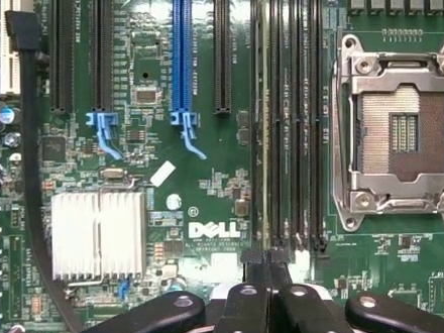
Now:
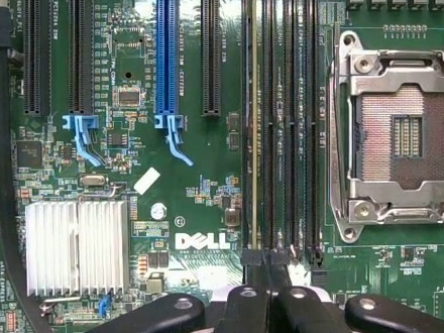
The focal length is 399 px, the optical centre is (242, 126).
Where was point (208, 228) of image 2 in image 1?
[219, 218]
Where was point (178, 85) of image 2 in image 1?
[191, 85]
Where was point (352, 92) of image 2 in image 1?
[353, 91]
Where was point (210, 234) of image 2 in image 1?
[221, 223]
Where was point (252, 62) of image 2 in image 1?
[261, 63]
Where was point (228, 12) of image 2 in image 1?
[238, 17]
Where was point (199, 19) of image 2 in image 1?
[211, 24]
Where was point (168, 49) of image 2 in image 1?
[182, 52]
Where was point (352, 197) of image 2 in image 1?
[353, 188]
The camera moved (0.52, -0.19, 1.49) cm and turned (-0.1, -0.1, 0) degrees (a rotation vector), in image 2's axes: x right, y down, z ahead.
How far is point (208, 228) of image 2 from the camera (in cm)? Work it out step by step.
Match in image 1: (219, 218)
Lens distortion: small
Without the rotation = (219, 218) rotated by (0.1, 0.1, 0) degrees = (220, 217)
Disparity in x = 220 - 208 = 12 px
Pixels from centre = 220 - 242 = -22 px
Depth = (focal length · move right - pixels from centre · move ahead) / disparity = (399 · 0.52 - (-22) · 1.49) / 12 = (207.48 - (-32.78)) / 12 = 240.26 / 12 = 20.0 cm
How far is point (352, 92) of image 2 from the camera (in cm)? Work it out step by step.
Match in image 1: (353, 91)
Lens distortion: small
Without the rotation = (353, 91) rotated by (0.1, 0.1, 0) degrees = (354, 90)
Disparity in x = 354 - 352 = 2 px, too small to triangulate
Depth ≈ 18.8 cm
